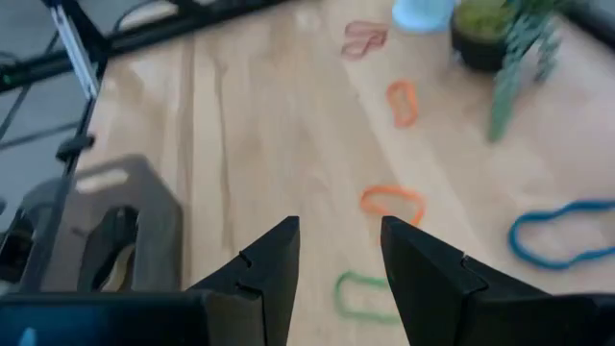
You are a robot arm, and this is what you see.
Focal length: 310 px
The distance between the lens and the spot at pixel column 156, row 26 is 61 centimeters.
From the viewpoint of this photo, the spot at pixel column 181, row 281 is 31 centimeters away.
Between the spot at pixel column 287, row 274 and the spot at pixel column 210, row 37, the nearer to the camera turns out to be the spot at pixel column 287, row 274.
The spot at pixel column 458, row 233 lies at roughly 29 centimeters from the camera.
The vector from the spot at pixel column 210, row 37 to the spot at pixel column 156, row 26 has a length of 13 centimeters.
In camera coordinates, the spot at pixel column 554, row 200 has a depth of 29 centimeters.
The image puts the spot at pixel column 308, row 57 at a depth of 48 centimeters.
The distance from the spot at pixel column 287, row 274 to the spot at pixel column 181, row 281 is 28 centimeters.
